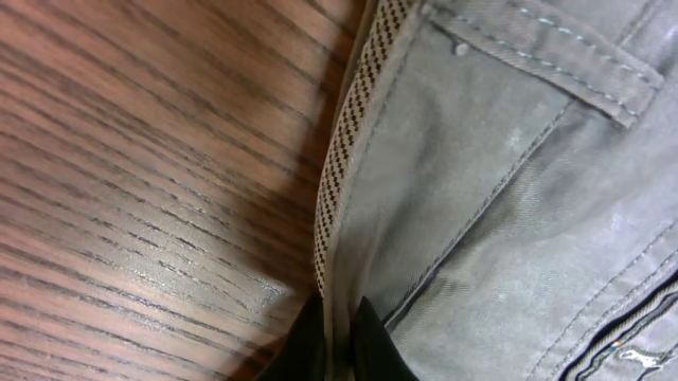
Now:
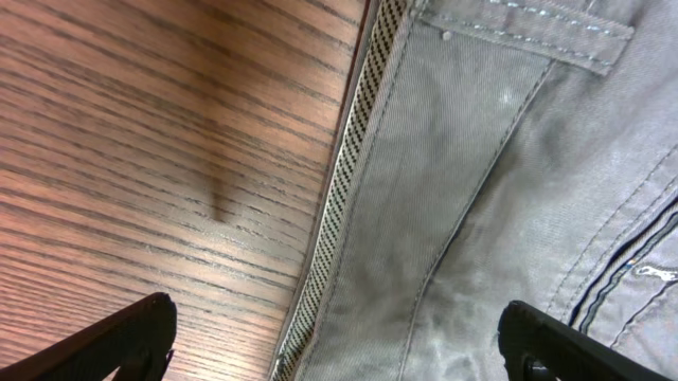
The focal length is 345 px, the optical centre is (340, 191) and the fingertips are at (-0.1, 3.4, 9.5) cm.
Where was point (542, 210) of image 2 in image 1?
[528, 273]
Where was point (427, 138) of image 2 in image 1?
[411, 176]
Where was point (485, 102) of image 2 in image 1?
[491, 143]
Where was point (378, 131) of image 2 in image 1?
[361, 167]
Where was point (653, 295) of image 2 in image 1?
out of view
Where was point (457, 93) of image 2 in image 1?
[460, 128]
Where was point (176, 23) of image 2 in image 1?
out of view
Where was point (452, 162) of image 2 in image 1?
[435, 209]
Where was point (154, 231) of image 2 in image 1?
[36, 257]
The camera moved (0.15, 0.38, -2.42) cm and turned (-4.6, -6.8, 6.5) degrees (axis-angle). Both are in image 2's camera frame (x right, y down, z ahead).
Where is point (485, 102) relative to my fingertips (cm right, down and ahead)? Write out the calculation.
Match in image 1: (491, 143)
Lens distortion: small
With the camera's turn undone = (491, 143) rotated by (4.6, 6.8, -6.5) degrees = (537, 90)
Shift in x = 537 - 485 = 52 px
Pixels from centre = 537 - 340 = 197 px
Depth = (focal length · move right - pixels from centre · move ahead) / shift = (345 · 0.15 - 197 · (-2.42)) / 52 = (51.75 - (-476.74)) / 52 = 528.49 / 52 = 10.2 cm
Right of the camera = (x - centre x) · depth / focal length = (485 - 340) · 10.2 / 345 = 4.3 cm
Down from the camera = (y - centre y) · depth / focal length = (102 - 191) · 10.2 / 345 = -2.6 cm
From the fingertips = (right, down, depth) - fingertips = (4.3, -2.6, 10.2) - (-0.1, 3.4, 9.5) = (4.4, -6.0, 0.7) cm
Between the fingers? no
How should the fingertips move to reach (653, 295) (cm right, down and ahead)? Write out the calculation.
Match in image 1: out of view, so can't triangulate
Estimated depth ≈ 14.7 cm
Right of the camera ≈ 13.5 cm
Down from the camera ≈ 4.5 cm
From the fingertips = (right, down, depth) - fingertips = (13.5, 4.5, 14.7) - (-0.1, 3.4, 9.5) = (13.6, 1.1, 5.2) cm
Between the fingers? no
